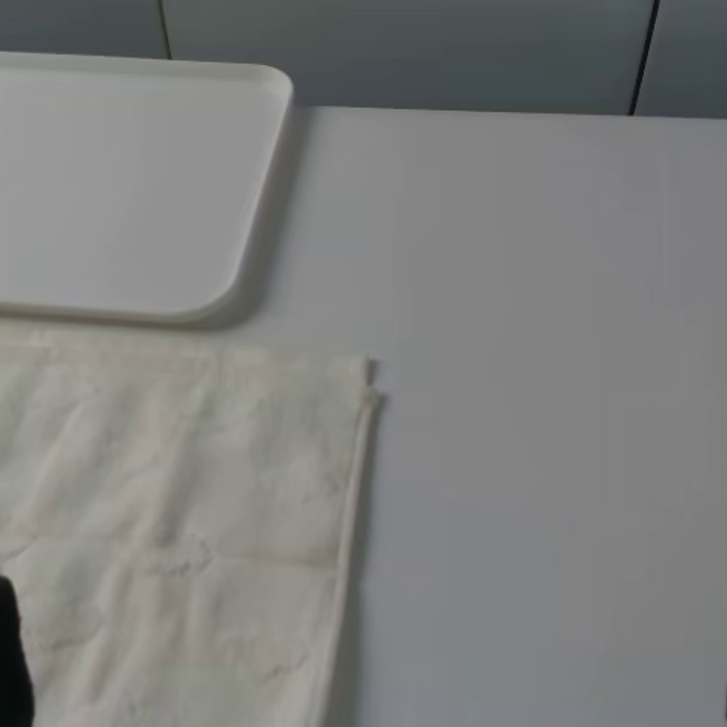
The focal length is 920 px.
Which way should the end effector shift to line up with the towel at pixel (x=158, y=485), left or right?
To bring the tool in line with the towel at pixel (x=158, y=485), nudge it left.
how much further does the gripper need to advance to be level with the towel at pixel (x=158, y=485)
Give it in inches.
For the fingertips to be even with the towel at pixel (x=158, y=485), the arm must advance 11 in.
